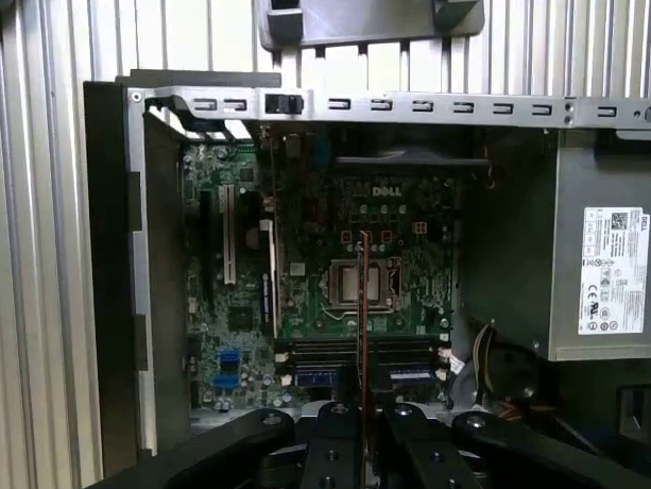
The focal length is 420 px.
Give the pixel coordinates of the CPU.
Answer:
[360,285]

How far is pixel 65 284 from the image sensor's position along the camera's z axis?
14.95 inches

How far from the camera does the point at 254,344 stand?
0.386 m

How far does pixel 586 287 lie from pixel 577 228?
0.122ft

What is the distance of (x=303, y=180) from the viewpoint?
37.8 centimetres

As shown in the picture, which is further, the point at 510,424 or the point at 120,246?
the point at 120,246

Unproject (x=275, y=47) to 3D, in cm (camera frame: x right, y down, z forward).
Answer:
(-4.5, -17.6, 37.7)

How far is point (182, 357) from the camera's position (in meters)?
0.362

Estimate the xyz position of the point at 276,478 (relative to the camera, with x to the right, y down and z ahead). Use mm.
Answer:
(-12, 57, 100)

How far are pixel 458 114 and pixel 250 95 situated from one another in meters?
0.110

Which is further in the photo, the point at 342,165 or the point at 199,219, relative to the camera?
the point at 199,219

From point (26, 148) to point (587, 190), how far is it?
440 millimetres

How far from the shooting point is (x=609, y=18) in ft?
1.297

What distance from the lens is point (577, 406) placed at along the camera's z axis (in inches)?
14.41

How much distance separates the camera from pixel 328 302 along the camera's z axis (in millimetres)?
386

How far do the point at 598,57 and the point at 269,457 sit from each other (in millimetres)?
464

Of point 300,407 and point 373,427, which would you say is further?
point 300,407

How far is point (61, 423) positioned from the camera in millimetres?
390
